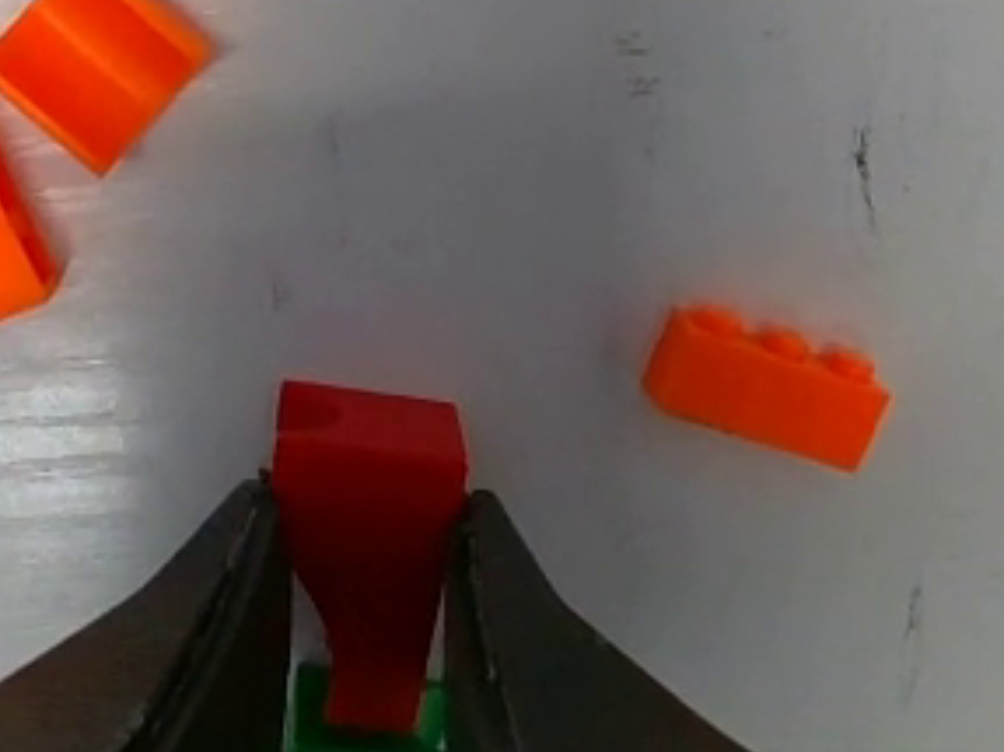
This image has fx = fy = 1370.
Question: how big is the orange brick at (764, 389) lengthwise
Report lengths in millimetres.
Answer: 26 millimeters

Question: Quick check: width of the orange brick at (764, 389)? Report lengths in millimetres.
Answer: 12 millimeters

